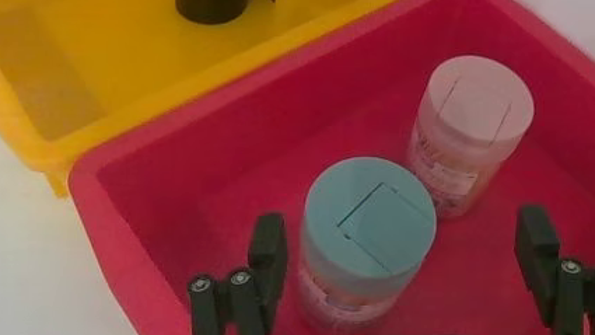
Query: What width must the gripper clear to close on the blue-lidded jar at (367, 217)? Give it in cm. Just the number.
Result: 4.8
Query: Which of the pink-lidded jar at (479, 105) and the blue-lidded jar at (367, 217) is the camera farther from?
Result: pink-lidded jar
